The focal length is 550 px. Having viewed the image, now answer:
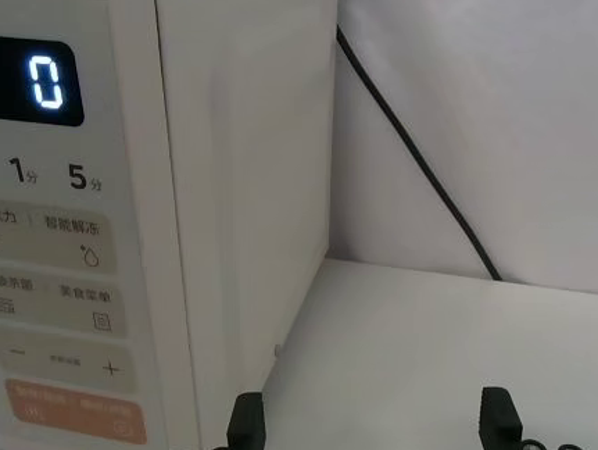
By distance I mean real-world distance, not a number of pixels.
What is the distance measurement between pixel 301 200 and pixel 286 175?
4.9 cm

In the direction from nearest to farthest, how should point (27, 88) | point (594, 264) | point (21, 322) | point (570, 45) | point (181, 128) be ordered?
point (27, 88) < point (181, 128) < point (21, 322) < point (570, 45) < point (594, 264)

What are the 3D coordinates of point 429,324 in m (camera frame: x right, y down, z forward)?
(0.101, 0.077, 0.417)

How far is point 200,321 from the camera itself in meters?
0.222

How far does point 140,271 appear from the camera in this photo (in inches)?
7.16

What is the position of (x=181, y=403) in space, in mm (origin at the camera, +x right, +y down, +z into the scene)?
(-46, 70, 218)

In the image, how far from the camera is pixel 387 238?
0.484 m

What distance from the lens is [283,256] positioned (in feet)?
1.129

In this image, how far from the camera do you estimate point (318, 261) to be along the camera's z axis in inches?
18.20

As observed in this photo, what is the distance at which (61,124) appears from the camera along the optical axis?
0.165 metres

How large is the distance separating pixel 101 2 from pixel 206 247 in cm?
10.0

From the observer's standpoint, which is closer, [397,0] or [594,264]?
[397,0]

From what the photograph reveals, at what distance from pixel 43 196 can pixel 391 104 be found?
0.304 meters

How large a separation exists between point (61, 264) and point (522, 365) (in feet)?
1.017

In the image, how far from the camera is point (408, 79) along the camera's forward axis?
0.412m

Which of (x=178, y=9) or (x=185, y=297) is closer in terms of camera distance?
(x=178, y=9)

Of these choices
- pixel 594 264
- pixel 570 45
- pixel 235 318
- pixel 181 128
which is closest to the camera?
pixel 181 128

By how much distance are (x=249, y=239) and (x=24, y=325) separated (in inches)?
4.03

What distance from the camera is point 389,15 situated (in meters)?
0.394

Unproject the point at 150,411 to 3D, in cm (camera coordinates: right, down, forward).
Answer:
(-5.5, 7.0, 21.0)

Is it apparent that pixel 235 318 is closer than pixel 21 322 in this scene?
No

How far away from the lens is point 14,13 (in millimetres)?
154

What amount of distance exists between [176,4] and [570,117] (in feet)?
1.066
